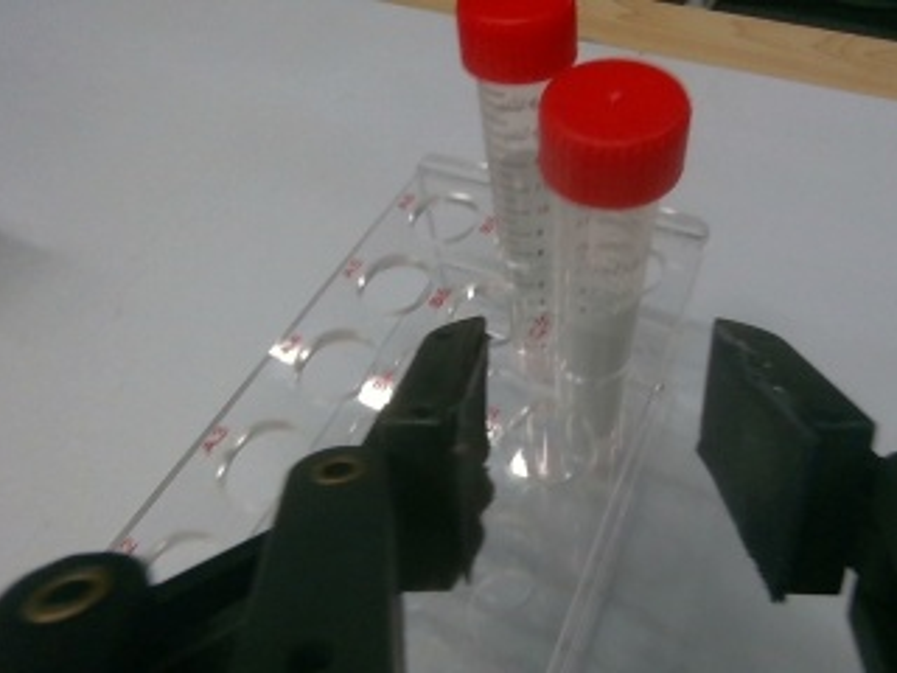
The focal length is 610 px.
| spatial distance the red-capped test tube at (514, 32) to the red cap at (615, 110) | 3.0 cm |
